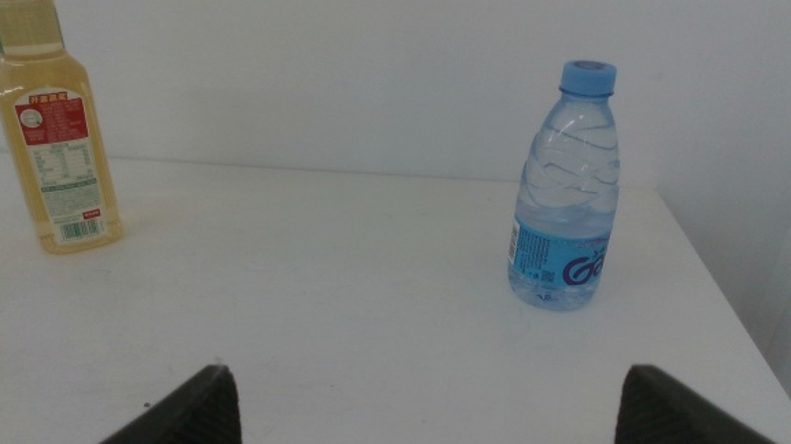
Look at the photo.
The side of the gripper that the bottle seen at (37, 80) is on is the left.
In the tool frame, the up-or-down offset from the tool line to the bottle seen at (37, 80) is 3.0 cm up.
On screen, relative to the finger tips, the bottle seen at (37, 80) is higher.
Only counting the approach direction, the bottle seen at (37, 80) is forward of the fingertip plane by 32.5 cm.
